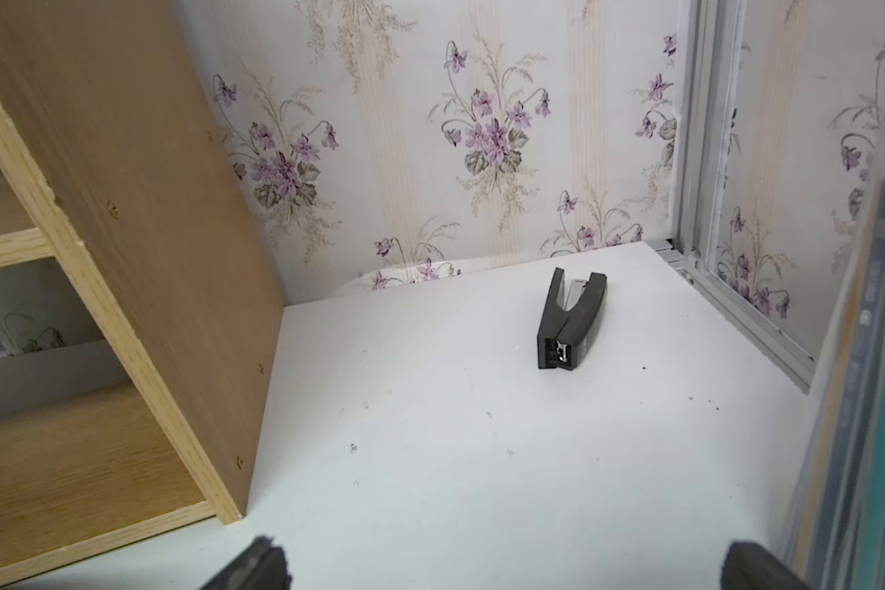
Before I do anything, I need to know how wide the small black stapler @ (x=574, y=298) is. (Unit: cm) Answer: Around 4.2 centimetres
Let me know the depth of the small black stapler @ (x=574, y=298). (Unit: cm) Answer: Around 38.9 centimetres
